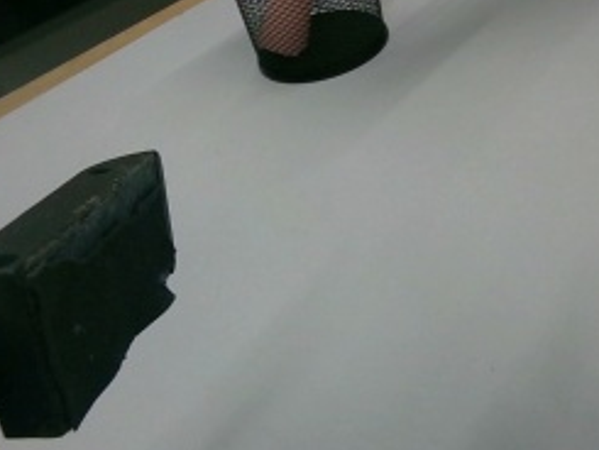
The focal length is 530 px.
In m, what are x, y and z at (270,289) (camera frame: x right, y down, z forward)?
(-0.010, 0.024, 0.200)

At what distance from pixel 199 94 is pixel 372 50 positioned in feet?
0.367

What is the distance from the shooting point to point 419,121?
251 millimetres

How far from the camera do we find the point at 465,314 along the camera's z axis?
0.166 m

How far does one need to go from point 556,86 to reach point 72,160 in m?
0.266

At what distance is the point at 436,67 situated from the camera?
28.3cm

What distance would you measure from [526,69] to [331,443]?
20.7cm

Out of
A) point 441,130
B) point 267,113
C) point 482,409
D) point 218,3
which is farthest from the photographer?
point 218,3

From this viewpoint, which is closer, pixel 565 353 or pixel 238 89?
pixel 565 353

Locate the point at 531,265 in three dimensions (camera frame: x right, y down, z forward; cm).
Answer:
(7.9, 1.4, 17.2)

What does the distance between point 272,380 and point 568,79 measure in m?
0.196

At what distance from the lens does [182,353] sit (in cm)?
19.1

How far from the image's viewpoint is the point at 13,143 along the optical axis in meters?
0.361

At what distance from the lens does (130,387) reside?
18.7cm

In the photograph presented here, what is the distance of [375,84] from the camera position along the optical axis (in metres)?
0.288

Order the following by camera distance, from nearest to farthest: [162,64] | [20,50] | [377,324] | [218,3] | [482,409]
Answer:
[482,409]
[377,324]
[162,64]
[218,3]
[20,50]

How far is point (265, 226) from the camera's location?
22.8 centimetres

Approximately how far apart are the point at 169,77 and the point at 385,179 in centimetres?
20.6

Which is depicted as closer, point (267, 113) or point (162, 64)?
point (267, 113)

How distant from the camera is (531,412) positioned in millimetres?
138

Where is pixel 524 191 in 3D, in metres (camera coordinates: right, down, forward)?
(0.087, -0.013, 0.197)

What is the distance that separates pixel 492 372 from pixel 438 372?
0.016 metres

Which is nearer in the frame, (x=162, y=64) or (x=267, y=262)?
(x=267, y=262)
